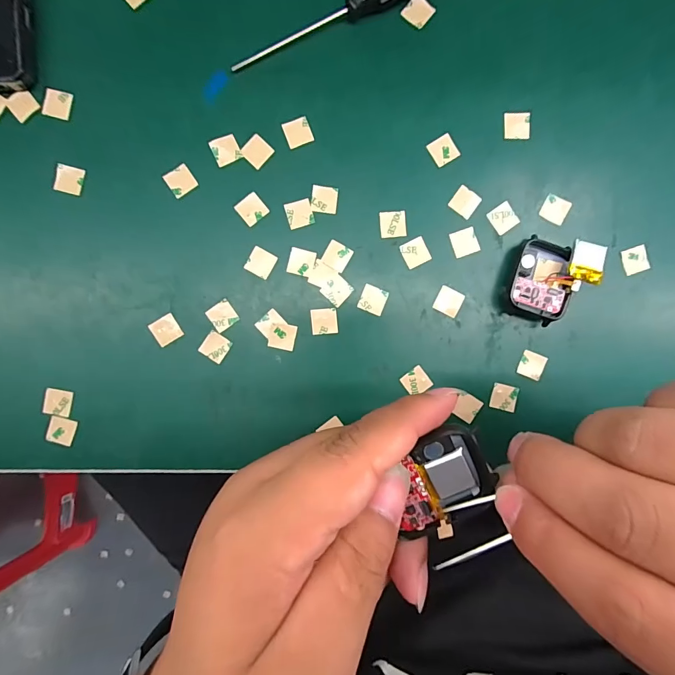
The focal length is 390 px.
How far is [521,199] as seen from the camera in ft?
0.769

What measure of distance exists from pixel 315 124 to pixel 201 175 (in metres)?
0.074

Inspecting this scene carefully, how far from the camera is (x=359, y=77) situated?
0.231 meters

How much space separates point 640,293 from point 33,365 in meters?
0.373

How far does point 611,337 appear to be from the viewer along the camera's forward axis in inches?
9.36

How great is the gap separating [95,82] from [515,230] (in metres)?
0.267

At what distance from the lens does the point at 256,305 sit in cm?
23.2

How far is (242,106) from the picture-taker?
229mm

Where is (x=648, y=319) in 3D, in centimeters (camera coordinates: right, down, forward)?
(19.4, -1.1, 24.0)

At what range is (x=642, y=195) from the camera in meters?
0.238

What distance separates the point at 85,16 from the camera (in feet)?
0.743

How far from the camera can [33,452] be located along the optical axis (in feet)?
0.765

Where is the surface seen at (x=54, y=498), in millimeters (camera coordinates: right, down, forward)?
(-596, 340, 813)

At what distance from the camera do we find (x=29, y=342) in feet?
0.754

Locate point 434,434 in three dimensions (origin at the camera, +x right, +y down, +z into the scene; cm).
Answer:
(3.5, 3.5, 13.9)

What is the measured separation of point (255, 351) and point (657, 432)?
18.8 centimetres

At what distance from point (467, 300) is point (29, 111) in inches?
11.13

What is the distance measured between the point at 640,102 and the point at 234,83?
0.813 feet
